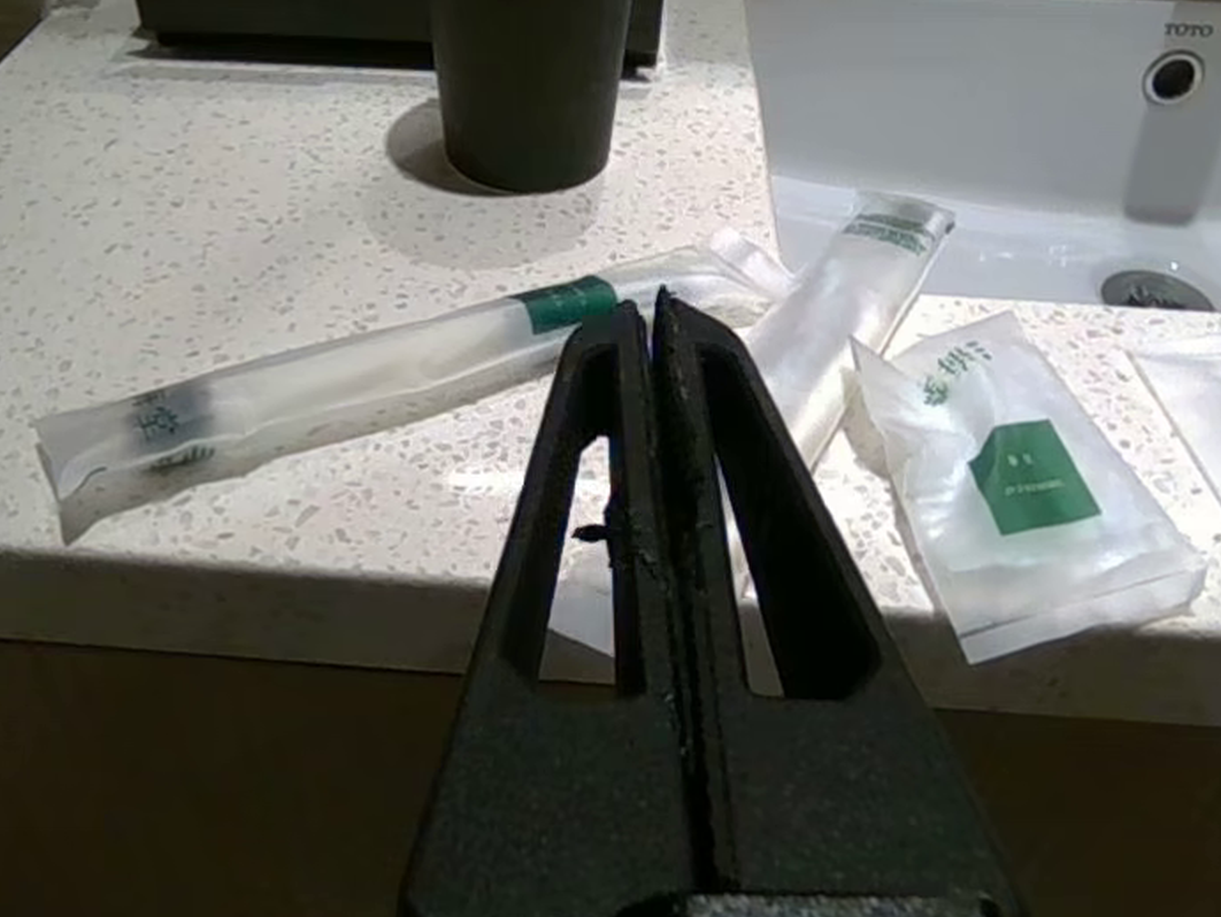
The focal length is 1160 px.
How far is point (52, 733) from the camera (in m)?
0.341
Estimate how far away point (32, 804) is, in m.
0.373
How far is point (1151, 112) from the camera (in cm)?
62.7
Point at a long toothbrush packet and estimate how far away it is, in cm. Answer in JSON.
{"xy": [384, 392], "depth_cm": 32.2}
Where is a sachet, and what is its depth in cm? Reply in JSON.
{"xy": [1025, 482], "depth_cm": 28.6}
